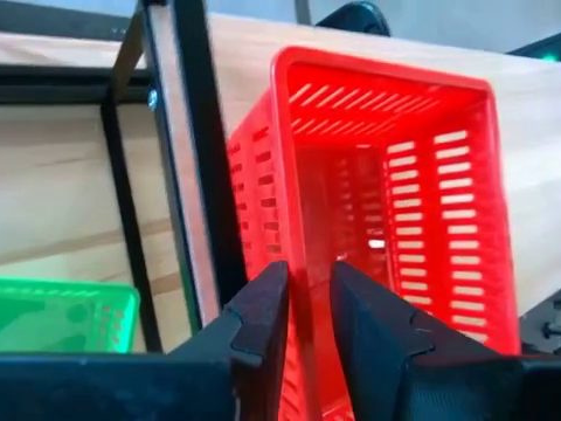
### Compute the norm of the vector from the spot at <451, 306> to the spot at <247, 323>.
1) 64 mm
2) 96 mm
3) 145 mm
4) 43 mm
3) 145 mm

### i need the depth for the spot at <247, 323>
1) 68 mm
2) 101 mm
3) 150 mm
1) 68 mm

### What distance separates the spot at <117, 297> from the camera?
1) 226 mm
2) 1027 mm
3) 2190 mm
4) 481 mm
1) 226 mm

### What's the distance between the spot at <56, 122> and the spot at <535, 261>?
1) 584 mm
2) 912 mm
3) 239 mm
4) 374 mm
4) 374 mm

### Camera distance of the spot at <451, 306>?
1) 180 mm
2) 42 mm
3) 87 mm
1) 180 mm

